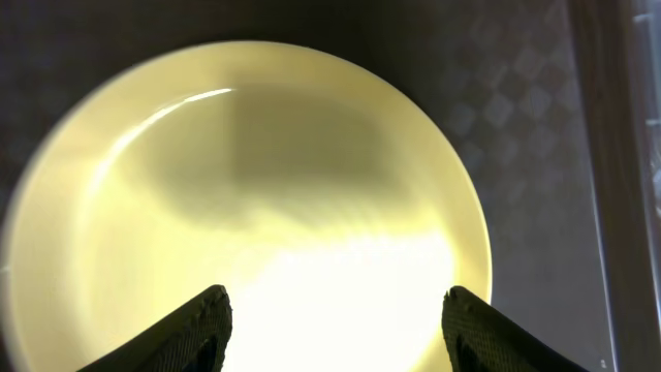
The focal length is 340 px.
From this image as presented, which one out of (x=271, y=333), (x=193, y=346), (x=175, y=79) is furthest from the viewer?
(x=271, y=333)

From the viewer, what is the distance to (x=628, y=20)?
141 millimetres

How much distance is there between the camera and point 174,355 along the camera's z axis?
0.210ft

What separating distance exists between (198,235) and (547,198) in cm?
15.9

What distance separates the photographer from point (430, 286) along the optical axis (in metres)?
0.15

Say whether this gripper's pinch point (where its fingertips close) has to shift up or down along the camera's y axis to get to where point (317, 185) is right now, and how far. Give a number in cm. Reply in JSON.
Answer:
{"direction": "up", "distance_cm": 3.4}

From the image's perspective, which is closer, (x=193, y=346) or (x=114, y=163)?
(x=193, y=346)

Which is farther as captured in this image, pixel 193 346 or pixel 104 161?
pixel 104 161

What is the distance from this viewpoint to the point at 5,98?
0.455 ft

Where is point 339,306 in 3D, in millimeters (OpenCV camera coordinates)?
(3, 54, 152)

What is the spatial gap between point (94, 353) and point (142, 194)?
0.241 ft

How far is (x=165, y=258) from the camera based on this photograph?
14.7cm

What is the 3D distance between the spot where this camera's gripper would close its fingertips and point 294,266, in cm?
5.6

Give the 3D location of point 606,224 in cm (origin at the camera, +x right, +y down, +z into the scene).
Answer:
(12.9, 1.8, 15.6)

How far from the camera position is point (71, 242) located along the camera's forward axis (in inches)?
5.49

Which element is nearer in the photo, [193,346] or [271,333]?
[193,346]

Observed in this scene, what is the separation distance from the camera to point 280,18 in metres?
0.14

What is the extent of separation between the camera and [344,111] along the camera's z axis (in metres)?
0.14

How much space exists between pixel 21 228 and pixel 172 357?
4.72 inches

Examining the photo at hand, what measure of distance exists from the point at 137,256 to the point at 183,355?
9.5cm

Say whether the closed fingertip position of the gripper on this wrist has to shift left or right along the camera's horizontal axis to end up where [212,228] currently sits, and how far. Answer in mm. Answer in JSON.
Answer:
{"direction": "left", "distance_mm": 52}

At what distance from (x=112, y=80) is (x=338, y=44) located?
0.10 metres

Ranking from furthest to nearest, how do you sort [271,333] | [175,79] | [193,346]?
[271,333], [175,79], [193,346]

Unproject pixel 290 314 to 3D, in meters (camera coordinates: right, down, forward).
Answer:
(-0.019, 0.058, 0.151)

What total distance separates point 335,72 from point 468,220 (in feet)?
0.27

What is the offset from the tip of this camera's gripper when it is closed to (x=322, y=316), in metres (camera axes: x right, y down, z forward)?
(-0.004, 0.025, 0.057)

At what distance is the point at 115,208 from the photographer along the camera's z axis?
0.464ft
